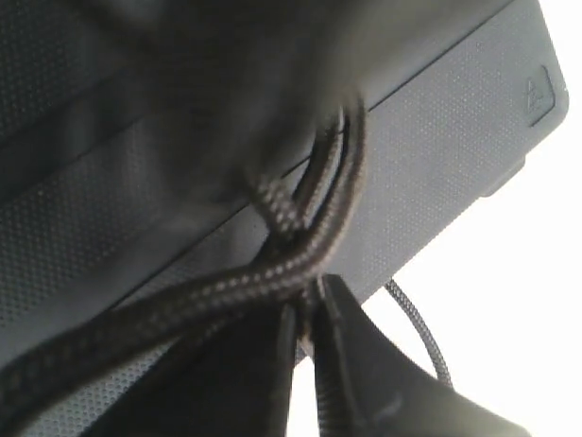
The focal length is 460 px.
1. What is the distance between the camera and point (499, 166)? Measure in mm. Just the number.
180
2. What's the range from the camera to point (91, 148)? Measure in mm. Just the number.
106
3. For point (425, 67) and point (144, 277), which is farther from the camera?
point (425, 67)
4. How far would I have to move to get from point (499, 166) to point (17, 148) in a straight line? Measure in mm. Just the number.
161
